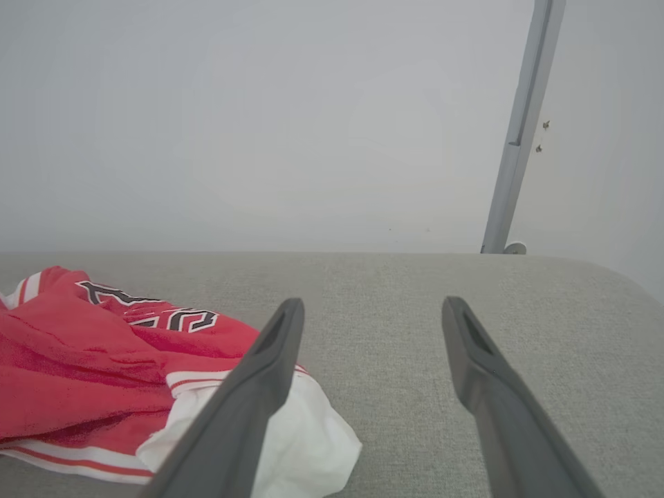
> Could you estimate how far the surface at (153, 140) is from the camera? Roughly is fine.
~538 mm
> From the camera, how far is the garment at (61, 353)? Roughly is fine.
~231 mm
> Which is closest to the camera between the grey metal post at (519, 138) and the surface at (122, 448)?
the surface at (122, 448)
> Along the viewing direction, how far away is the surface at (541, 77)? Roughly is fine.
~484 mm
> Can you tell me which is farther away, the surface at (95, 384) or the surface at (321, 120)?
the surface at (321, 120)
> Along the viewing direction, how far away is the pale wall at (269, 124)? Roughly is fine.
~518 mm
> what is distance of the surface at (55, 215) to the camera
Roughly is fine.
~609 mm
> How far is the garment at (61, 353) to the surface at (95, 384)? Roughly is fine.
~32 mm
